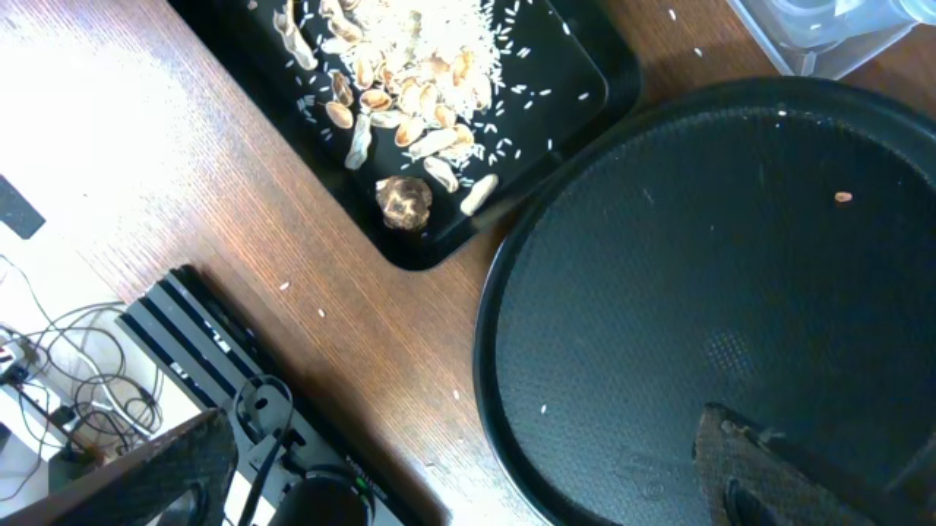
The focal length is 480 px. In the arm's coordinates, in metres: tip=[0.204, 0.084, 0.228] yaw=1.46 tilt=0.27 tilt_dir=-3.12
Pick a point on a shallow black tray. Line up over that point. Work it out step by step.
Shallow black tray: at (426, 253)
Spot straight below the gripper: (480, 248)
Error right in the image ≈ -0.037 m
Error up in the image ≈ -0.003 m
Image right, in the arm's axes = (cos(yaw), sin(yaw)) = (cos(1.46), sin(1.46)) = (0.111, 0.994)
Image up, in the arm's axes = (-sin(yaw), cos(yaw)) = (-0.994, 0.111)
Move = error right × image right + error up × image up = -0.037 × (0.111, 0.994) + (-0.003) × (-0.994, 0.111) = (-0.001, -0.037) m
Goal = tip + move = (0.204, 0.084) + (-0.001, -0.037) = (0.203, 0.047) m
Distance to move = √((-0.001)² + (-0.037)²) = 0.037 m
Lined up before moving (within 0.02 m)? 0.037 ≥ 0.02, so no
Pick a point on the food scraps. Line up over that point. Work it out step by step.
Food scraps: at (402, 60)
Spot straight below the gripper: (480, 248)
Error right in the image ≈ -0.052 m
Error up in the image ≈ 0.122 m
Image right, in the arm's axes = (cos(yaw), sin(yaw)) = (cos(1.46), sin(1.46)) = (0.111, 0.994)
Image up, in the arm's axes = (-sin(yaw), cos(yaw)) = (-0.994, 0.111)
Move = error right × image right + error up × image up = -0.052 × (0.111, 0.994) + 0.122 × (-0.994, 0.111) = (-0.127, -0.038) m
Goal = tip + move = (0.204, 0.084) + (-0.127, -0.038) = (0.077, 0.046) m
Distance to move = √((-0.127)² + (-0.038)²) = 0.133 m
Lined up before moving (within 0.02 m)? 0.133 ≥ 0.02, so no
